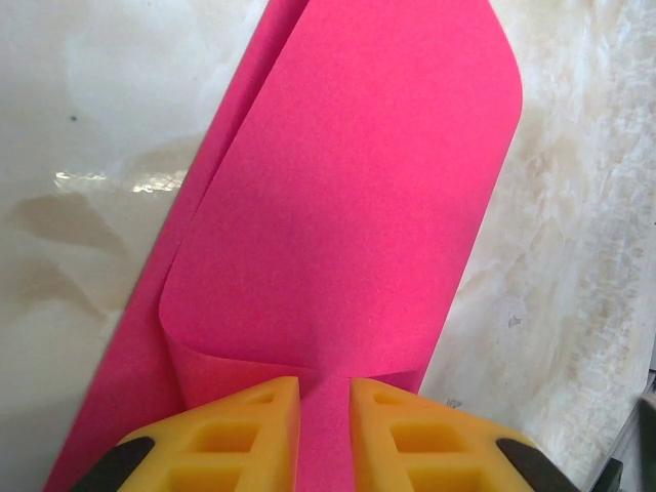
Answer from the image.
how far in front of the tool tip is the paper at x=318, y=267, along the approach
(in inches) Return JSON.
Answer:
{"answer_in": 0.6}
